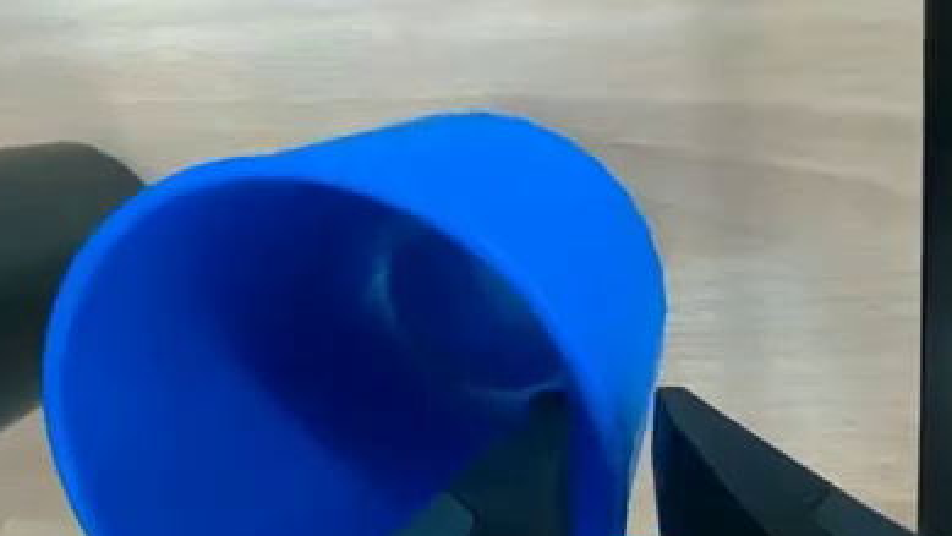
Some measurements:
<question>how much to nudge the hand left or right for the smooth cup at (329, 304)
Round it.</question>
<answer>Left: 5 cm</answer>
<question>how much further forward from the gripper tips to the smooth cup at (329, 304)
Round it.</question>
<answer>5 cm</answer>
